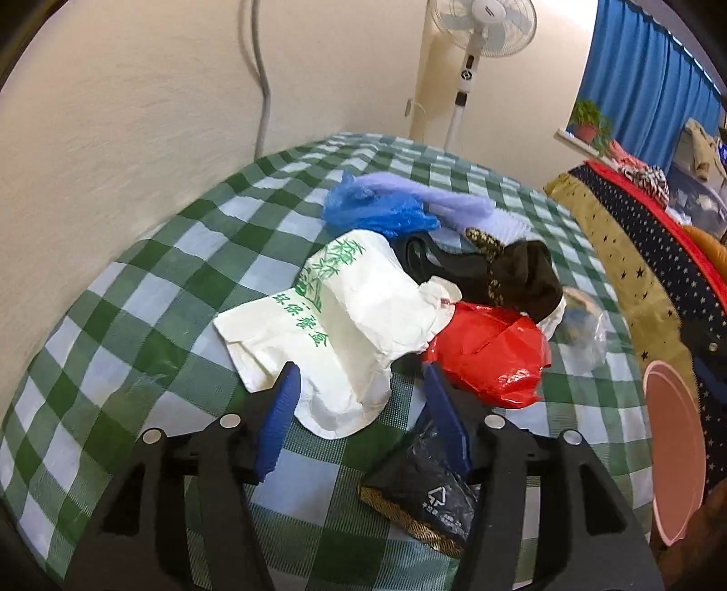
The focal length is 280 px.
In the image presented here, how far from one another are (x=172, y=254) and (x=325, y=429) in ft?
0.491

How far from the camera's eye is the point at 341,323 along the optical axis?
147 mm

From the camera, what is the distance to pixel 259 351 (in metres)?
0.135

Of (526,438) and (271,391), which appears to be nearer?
(526,438)

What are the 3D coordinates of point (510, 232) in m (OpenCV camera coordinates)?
(0.157, -0.069, 0.267)

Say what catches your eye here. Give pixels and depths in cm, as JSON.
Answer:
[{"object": "white printed bag", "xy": [336, 318], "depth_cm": 15.0}]

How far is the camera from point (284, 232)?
20.8 centimetres

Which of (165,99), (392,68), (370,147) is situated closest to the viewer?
(165,99)

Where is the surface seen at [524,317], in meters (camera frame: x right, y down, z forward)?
(0.097, 0.012, 0.149)

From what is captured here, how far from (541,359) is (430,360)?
0.211 ft

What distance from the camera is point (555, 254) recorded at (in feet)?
0.904

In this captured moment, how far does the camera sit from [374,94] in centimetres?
57.4

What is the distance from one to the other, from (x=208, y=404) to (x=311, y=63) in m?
0.422

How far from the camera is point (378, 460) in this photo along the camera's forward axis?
116 mm

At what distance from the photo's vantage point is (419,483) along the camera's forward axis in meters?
0.104

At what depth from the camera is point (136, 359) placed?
11.2cm

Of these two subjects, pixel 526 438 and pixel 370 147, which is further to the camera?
pixel 370 147

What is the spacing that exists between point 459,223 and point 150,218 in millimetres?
291
